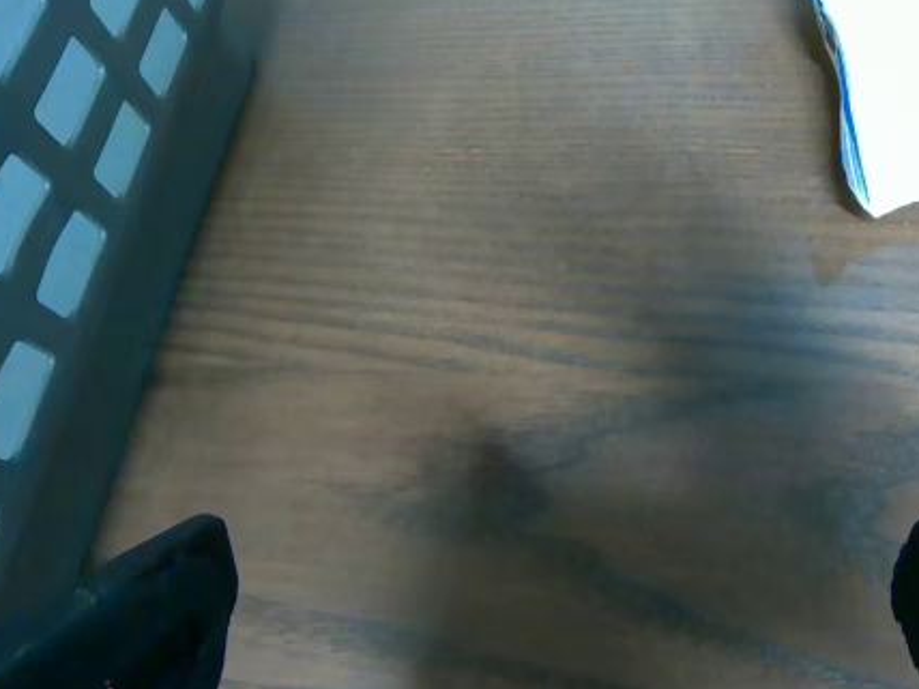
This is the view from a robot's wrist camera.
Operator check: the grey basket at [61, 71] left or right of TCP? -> Left
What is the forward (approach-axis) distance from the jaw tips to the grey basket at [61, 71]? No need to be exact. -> 10 centimeters
